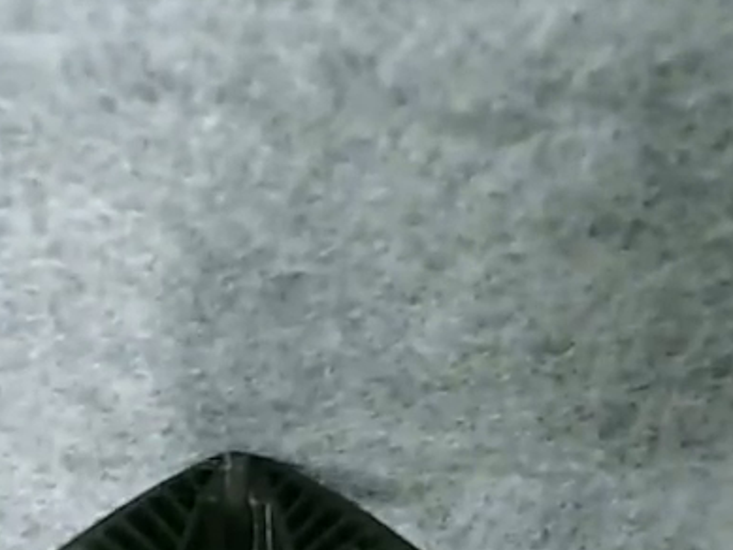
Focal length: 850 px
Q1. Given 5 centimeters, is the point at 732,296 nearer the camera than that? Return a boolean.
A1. False

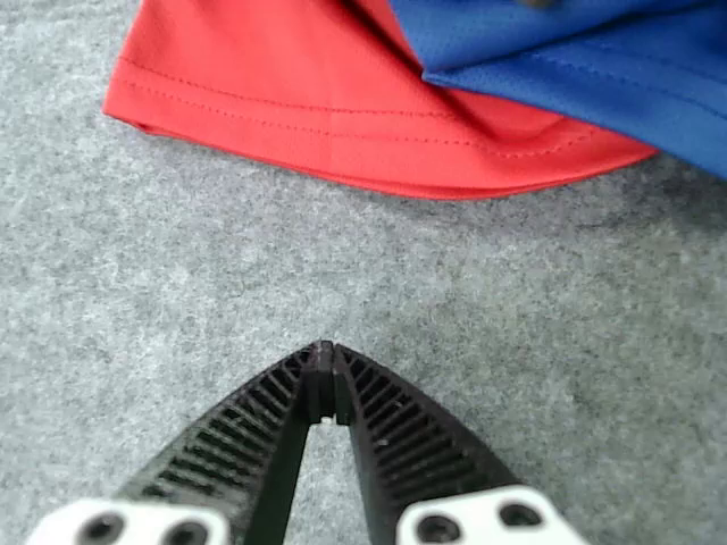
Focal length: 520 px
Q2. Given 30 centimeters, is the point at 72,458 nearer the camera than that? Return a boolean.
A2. True

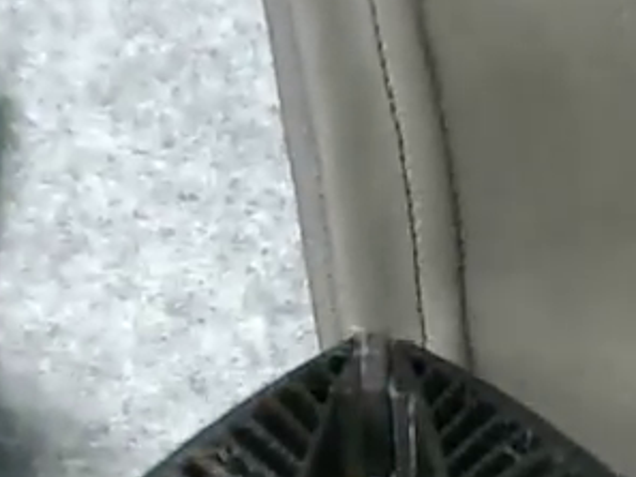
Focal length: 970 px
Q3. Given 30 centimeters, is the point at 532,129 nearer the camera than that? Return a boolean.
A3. True

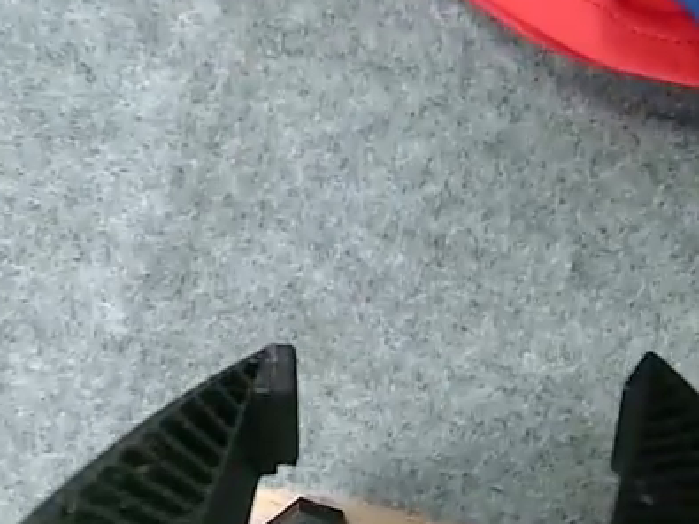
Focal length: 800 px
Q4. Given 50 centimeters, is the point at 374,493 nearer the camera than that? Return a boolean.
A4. True

